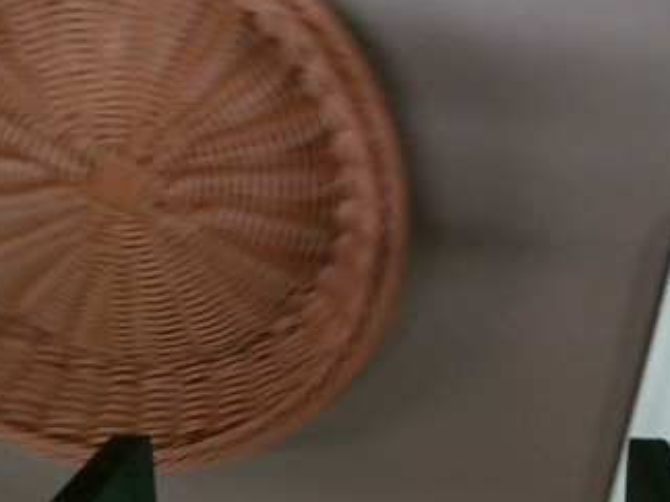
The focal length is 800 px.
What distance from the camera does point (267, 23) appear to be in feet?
1.223

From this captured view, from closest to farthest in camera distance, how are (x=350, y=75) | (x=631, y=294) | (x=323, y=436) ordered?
1. (x=350, y=75)
2. (x=631, y=294)
3. (x=323, y=436)

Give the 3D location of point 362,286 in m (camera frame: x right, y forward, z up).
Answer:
(0.014, 0.391, -0.017)

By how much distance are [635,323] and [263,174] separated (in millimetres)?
217

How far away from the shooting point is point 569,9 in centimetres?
37.2

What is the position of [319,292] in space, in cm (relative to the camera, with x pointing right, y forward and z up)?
(-0.7, 42.6, -2.1)

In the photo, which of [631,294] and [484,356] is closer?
[631,294]

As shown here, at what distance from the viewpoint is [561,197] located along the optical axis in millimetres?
408

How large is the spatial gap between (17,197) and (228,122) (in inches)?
4.84

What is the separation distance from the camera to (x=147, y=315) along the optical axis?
45.9cm

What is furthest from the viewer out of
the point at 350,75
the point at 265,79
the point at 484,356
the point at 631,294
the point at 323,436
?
the point at 323,436

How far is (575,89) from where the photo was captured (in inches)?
15.19

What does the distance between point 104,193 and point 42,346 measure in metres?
0.098

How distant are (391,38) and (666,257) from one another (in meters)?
0.186

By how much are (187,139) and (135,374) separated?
138mm

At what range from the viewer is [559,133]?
396mm

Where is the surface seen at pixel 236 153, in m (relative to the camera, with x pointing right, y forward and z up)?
(-0.048, 0.412, 0.049)

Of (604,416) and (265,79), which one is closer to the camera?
(265,79)

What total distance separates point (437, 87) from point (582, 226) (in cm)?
10.6

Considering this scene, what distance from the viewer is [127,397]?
0.463m

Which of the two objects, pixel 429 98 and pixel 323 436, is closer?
pixel 429 98

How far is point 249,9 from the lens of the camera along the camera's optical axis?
1.220 feet

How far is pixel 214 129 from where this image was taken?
1.344 feet
